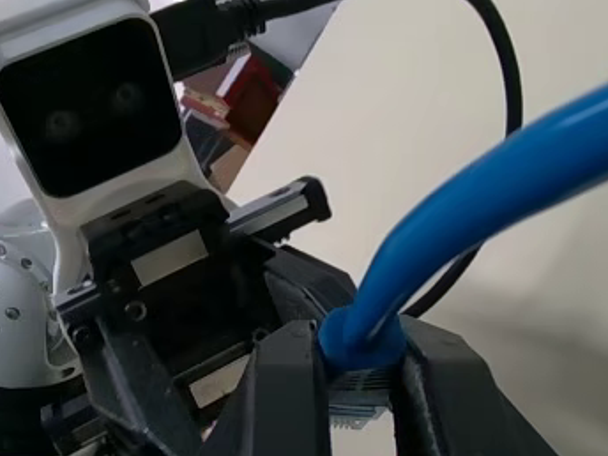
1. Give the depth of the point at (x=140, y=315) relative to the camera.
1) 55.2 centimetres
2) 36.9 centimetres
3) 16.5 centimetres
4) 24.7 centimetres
3
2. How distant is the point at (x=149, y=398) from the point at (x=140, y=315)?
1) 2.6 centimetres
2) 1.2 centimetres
1
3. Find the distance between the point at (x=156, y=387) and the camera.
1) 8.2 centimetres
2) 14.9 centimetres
2
